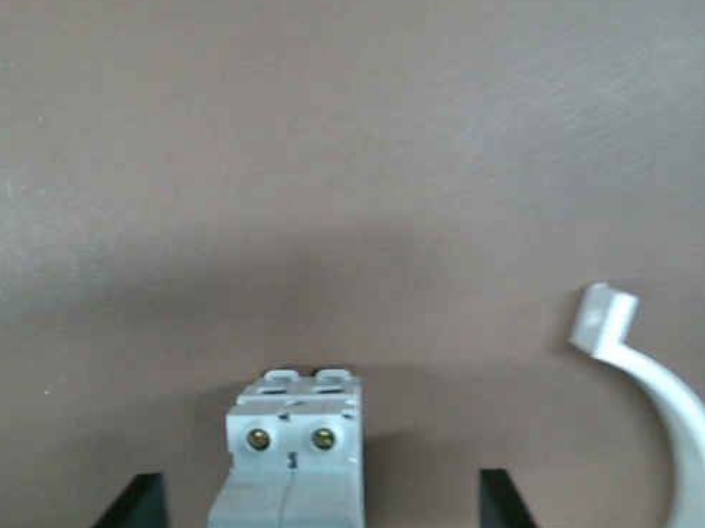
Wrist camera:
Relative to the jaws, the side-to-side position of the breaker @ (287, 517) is 0.7cm to the left.
